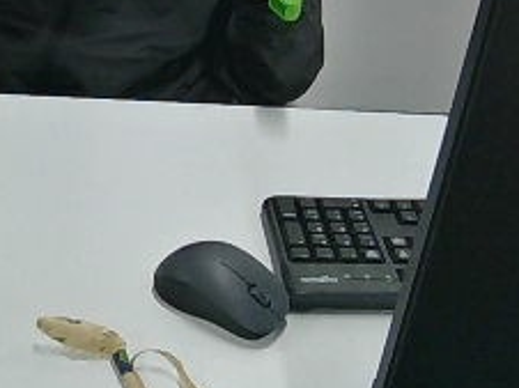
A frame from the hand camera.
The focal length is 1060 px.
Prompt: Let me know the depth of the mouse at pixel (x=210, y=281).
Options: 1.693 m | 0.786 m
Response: 0.786 m

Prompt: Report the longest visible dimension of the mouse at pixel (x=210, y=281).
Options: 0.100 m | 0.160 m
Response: 0.100 m

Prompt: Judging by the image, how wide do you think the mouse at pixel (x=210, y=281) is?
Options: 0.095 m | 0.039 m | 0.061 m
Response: 0.061 m

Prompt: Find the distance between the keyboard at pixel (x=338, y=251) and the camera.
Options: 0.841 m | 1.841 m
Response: 0.841 m

